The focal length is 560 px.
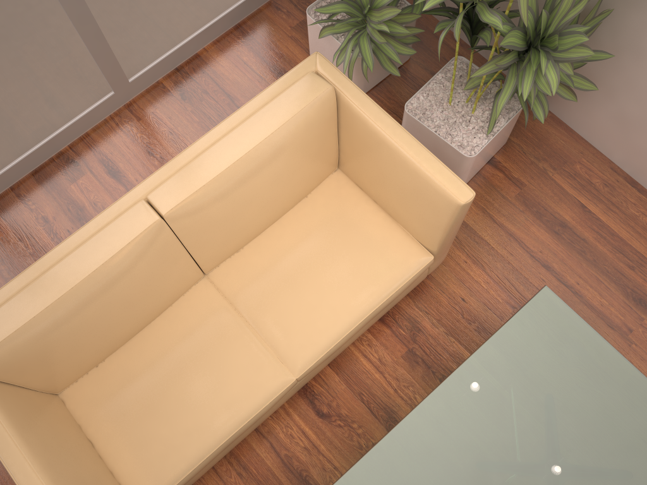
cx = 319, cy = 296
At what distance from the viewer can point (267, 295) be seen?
2.28 m

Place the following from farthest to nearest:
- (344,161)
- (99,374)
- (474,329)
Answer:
(474,329) > (344,161) > (99,374)

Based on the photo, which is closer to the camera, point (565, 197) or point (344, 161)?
point (344, 161)

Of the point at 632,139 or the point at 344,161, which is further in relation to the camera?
the point at 632,139

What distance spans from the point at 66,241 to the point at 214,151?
24.1 inches

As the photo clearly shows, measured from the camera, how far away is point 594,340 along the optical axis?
202 centimetres

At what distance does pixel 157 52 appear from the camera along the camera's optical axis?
2972mm

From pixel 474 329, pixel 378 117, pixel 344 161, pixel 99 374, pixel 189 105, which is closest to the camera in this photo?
pixel 378 117

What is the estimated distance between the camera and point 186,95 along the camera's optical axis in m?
3.09

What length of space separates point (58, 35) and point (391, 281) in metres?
1.86

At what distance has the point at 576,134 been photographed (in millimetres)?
2915

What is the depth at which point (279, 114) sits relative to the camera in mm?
2049

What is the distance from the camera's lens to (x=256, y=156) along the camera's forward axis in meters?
2.03

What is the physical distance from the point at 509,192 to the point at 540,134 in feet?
1.29

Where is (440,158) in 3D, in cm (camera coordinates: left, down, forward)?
(-59, -68, 272)

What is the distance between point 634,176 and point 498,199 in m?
0.69

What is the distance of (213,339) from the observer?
223 centimetres

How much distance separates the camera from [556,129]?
293 cm

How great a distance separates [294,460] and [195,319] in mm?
775

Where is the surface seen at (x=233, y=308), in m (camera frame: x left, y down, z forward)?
(0.35, 0.05, 2.29)

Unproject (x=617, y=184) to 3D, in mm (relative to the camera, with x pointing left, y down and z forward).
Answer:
(-1507, -566, 2819)

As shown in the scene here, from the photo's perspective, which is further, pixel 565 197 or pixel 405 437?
pixel 565 197

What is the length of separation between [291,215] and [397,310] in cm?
70
